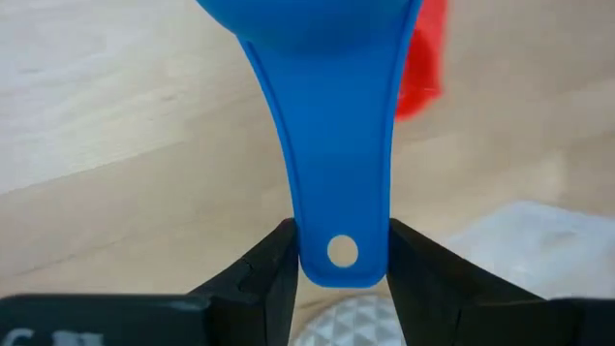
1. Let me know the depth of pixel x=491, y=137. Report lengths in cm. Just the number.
26.4
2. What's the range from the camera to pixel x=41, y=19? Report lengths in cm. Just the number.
15.8
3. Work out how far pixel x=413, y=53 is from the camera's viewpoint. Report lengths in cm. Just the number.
19.3
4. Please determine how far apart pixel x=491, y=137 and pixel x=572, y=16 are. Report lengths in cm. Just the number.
12.0
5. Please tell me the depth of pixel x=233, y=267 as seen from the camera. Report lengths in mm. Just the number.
70
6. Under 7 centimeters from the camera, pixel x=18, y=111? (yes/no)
No.
